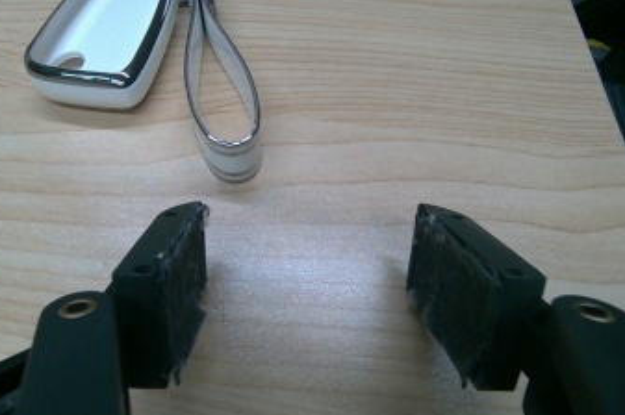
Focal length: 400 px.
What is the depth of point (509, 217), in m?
0.120
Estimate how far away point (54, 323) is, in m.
0.059
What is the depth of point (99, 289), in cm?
10.8
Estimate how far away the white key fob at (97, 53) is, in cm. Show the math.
True size ≈ 4.3 cm
Endpoints: (25, 53), (162, 53)
Apparent size = 162 - 25 = 137 px
Distance from the camera = focal length · true size / apparent size = 400 · 4.3 / 137 = 12.6 cm
